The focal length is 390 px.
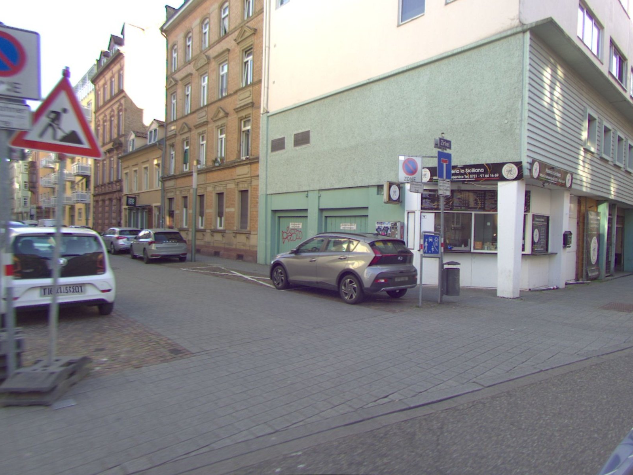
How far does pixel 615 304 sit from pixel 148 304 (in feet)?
33.1

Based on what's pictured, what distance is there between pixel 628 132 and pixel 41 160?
222 ft

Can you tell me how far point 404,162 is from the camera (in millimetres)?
8548

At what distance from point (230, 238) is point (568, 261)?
571 inches

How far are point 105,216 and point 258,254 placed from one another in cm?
2601

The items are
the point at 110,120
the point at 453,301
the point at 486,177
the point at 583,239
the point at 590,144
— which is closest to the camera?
the point at 110,120

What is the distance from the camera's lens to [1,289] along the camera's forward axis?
231 inches

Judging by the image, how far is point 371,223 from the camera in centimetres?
1288

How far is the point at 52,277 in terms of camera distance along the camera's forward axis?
20.3 feet

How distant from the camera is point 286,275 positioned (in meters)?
10.1

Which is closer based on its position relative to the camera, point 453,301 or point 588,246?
point 453,301

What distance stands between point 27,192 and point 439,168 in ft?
305

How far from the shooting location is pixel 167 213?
26409 mm

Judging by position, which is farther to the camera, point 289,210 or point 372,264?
point 289,210

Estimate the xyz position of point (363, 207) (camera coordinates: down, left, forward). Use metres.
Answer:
(-1.00, -1.63, 13.41)

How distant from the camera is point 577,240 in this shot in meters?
13.6

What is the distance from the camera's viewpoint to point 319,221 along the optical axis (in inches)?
587

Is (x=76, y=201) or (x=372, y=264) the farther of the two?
(x=76, y=201)

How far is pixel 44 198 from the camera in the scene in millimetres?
56743

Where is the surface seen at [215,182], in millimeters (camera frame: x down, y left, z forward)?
(-2823, 5386, 20991)

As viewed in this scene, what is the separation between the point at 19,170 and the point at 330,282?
94301mm

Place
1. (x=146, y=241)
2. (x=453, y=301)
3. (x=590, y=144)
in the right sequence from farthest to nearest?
1. (x=146, y=241)
2. (x=590, y=144)
3. (x=453, y=301)

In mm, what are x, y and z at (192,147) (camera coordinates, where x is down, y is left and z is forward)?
(-5082, 7273, 23228)
